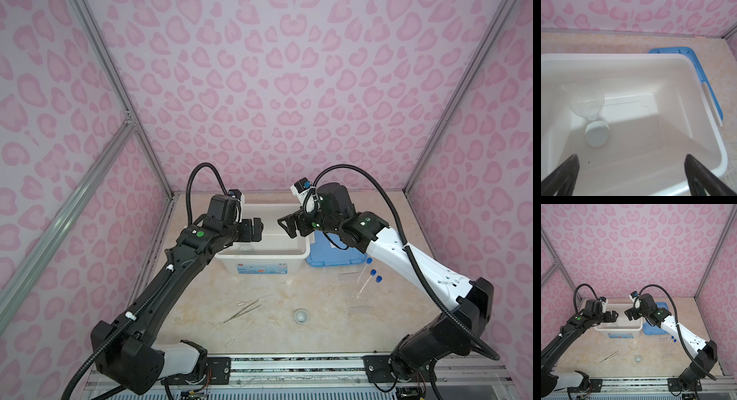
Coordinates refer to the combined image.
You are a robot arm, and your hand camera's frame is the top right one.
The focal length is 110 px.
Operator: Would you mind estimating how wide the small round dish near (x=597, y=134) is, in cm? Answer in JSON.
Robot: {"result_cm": 6.6}
